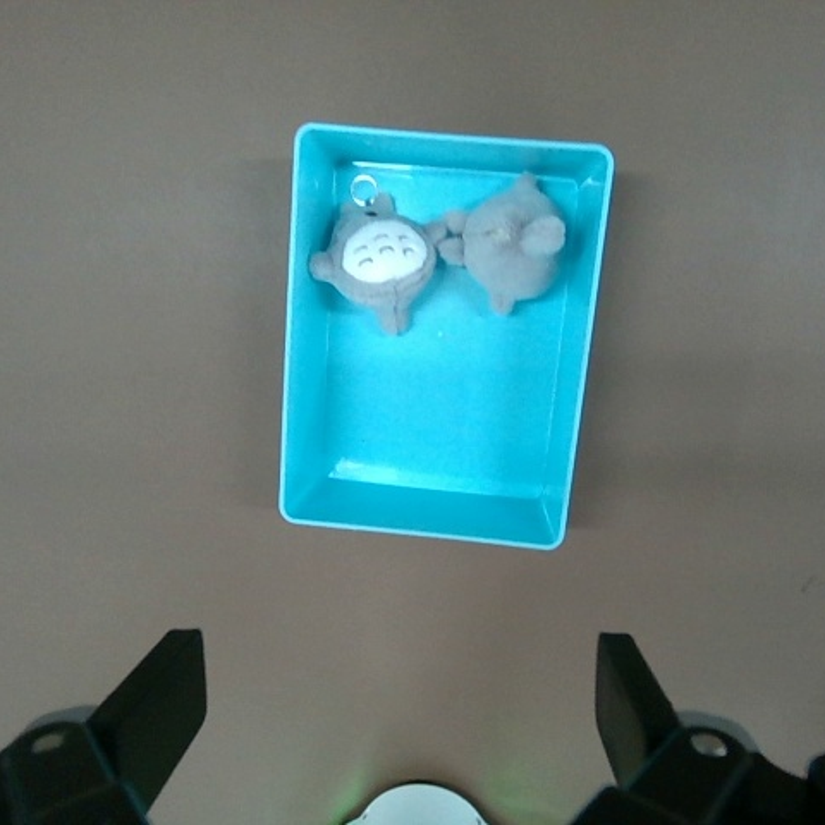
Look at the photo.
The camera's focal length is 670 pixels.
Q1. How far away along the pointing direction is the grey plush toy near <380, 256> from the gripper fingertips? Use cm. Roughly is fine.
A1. About 40 cm

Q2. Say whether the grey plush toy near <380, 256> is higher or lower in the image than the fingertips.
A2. Higher

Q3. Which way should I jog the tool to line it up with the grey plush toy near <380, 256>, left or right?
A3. Left

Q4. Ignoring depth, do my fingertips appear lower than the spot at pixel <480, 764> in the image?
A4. No

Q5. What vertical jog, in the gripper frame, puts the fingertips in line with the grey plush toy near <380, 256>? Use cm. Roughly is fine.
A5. 16 cm up

